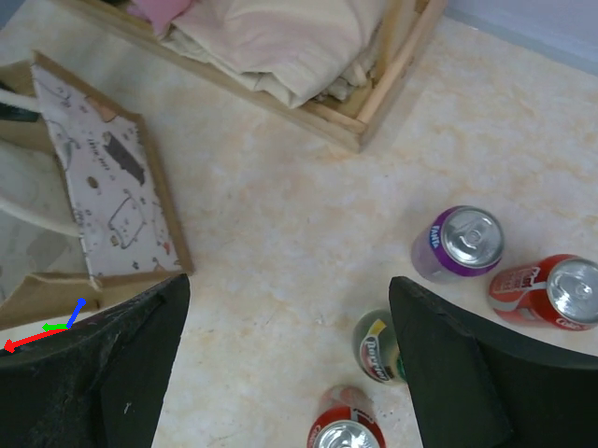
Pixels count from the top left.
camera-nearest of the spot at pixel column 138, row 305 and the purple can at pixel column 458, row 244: spot at pixel column 138, row 305
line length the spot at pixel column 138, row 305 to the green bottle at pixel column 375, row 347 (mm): 225
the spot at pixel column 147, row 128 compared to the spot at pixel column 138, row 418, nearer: spot at pixel column 138, row 418
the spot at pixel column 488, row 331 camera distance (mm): 87
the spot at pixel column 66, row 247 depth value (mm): 421
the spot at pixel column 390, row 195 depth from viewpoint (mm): 445
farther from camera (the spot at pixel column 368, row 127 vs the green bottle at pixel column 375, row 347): spot at pixel column 368, row 127
